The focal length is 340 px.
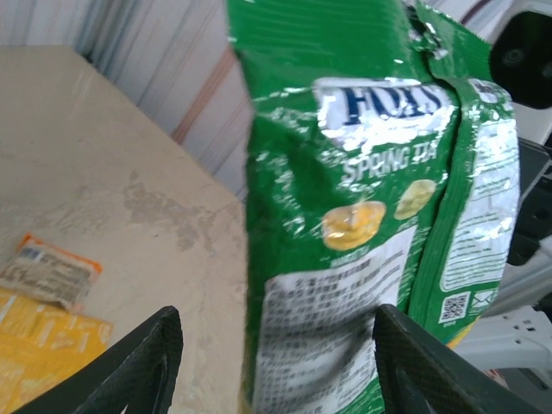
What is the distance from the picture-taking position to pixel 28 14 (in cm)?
57.3

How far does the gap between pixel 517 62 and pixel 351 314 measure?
0.26 m

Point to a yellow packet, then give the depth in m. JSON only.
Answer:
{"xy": [43, 344], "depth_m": 0.322}

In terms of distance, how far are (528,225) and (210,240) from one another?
1.590 ft

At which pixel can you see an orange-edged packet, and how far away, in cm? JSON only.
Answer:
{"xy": [52, 272], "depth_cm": 37.9}

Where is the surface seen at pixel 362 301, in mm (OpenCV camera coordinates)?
(22, 24, 83)

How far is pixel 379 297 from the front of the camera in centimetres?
9.0

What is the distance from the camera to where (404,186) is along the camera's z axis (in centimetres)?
8.0

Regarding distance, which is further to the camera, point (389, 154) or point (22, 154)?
point (22, 154)

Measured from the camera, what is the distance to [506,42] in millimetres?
237

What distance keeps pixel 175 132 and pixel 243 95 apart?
0.645 ft

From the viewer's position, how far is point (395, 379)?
8.1 cm

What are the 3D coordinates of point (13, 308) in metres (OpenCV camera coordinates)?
(-0.257, 0.103, 0.329)

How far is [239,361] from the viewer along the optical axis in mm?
483

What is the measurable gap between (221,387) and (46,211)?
0.33 m

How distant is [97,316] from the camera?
39.8 cm

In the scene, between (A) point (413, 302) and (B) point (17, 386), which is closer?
(A) point (413, 302)

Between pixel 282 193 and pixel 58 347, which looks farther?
pixel 58 347

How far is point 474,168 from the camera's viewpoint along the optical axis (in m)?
0.09
